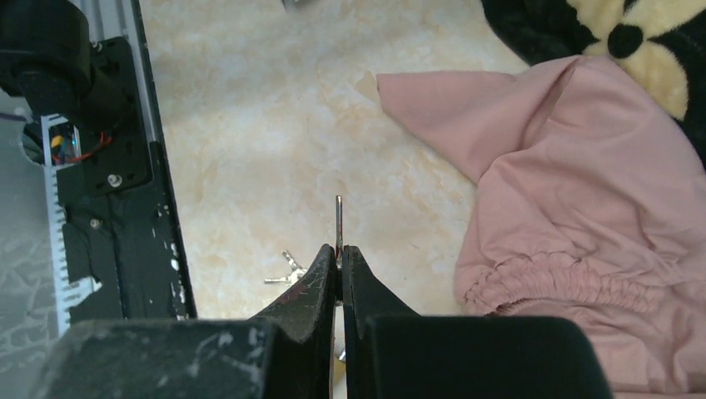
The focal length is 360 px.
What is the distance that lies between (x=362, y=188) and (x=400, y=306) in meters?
0.299

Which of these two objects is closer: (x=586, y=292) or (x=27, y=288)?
(x=586, y=292)

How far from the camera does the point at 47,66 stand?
295mm

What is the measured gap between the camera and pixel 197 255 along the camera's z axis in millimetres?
373

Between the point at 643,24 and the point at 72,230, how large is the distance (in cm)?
57.8

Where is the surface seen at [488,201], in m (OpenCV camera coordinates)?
(0.129, 0.000, 0.345)

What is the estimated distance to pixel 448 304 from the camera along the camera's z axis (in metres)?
0.349

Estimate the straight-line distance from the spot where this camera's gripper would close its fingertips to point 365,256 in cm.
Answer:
21.9

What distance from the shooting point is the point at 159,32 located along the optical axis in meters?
0.449

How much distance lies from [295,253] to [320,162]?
0.102 m

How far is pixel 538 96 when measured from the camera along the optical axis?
34.3 centimetres

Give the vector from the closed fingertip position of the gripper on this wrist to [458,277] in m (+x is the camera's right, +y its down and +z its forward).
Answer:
(0.104, 0.051, 0.194)

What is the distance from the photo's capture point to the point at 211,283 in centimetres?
36.5

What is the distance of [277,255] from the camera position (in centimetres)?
36.9

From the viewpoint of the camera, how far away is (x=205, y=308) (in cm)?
35.9

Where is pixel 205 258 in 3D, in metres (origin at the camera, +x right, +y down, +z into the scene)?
(-0.154, 0.059, 0.372)

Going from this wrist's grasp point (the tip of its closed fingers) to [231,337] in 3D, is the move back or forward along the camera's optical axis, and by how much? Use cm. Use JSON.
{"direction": "back", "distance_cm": 11.7}

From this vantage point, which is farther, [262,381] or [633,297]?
[633,297]

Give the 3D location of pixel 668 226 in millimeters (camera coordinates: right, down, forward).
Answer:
(248, 19, 280)

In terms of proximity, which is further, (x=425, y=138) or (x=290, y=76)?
(x=290, y=76)

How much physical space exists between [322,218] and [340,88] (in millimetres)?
154

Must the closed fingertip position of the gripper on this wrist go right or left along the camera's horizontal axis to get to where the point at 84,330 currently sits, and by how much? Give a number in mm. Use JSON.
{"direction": "left", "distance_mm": 21}

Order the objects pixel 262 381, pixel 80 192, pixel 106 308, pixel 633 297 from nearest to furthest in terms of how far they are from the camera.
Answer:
pixel 262 381, pixel 633 297, pixel 106 308, pixel 80 192

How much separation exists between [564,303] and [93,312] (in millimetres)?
450

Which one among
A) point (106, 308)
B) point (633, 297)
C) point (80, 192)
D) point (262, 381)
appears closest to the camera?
point (262, 381)

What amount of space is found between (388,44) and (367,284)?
391 mm

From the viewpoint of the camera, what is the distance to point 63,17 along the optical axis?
1.002 feet
